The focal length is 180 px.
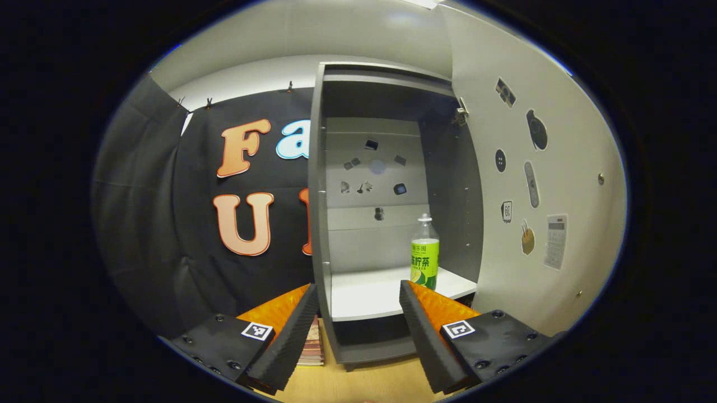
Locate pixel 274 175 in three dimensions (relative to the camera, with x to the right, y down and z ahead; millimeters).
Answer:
(-358, -139, 712)

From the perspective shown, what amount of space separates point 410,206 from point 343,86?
1.551 ft

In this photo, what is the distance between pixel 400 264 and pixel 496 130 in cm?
54.1

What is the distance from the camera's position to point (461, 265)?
0.406 meters

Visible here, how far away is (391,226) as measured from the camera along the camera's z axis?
582 millimetres

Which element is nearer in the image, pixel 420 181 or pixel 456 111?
pixel 456 111

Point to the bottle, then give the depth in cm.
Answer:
[424,254], 33.2 cm

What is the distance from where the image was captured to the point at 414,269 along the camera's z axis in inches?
13.72

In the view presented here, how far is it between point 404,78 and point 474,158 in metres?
0.299

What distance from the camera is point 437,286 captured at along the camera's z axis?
14.47 inches

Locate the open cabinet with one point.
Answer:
[322,212]

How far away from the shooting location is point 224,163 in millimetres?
685

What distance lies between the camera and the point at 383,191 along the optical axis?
60.1 cm

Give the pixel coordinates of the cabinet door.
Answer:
(538, 184)

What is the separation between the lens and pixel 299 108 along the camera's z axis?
2.638ft

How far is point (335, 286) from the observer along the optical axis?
43.6cm

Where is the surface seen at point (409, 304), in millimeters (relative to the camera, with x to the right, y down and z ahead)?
(38, 83, 106)

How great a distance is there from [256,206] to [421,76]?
0.800 meters

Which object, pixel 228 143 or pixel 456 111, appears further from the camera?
pixel 228 143

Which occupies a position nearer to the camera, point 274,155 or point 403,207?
point 403,207
